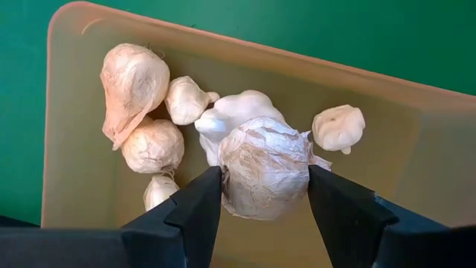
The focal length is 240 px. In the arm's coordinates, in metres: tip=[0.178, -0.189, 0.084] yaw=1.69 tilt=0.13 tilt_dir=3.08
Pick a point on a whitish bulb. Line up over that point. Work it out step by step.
Whitish bulb: pixel (265, 175)
Where the gripper would land: (262, 178)
Offset right in the picture ≈ 0.000 m
Offset up in the picture ≈ 0.006 m
Picture right, in the arm's axes = (cos(yaw), sin(yaw)) = (cos(1.69), sin(1.69)) = (-0.119, 0.993)
Picture up, in the arm's axes = (-sin(yaw), cos(yaw)) = (-0.993, -0.119)
Move = offset right × picture right + offset up × picture up = 0.000 × (-0.119, 0.993) + 0.006 × (-0.993, -0.119) = (-0.006, -0.001) m
New position = tip + move = (0.178, -0.189) + (-0.006, -0.001) = (0.172, -0.190) m
Length of the move = √((-0.006)² + (-0.001)²) = 0.006 m
Lined up already (within 0.02 m)? 0.006 < 0.02, so yes
